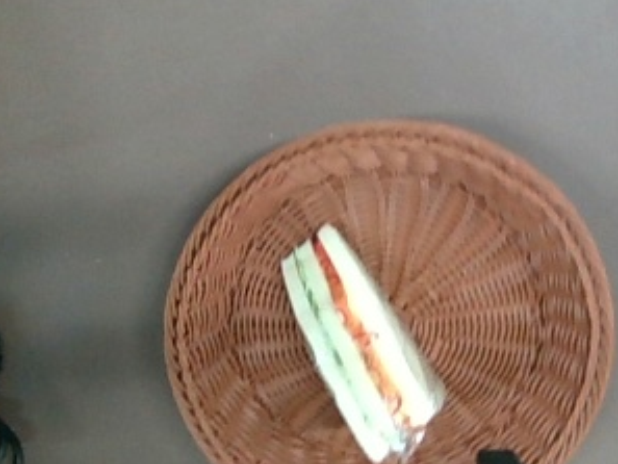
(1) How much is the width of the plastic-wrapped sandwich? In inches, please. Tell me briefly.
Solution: A gripper closing on the plastic-wrapped sandwich needs an opening of about 2 in.
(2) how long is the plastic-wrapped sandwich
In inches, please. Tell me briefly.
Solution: The actual length of the plastic-wrapped sandwich is close to 6 in.
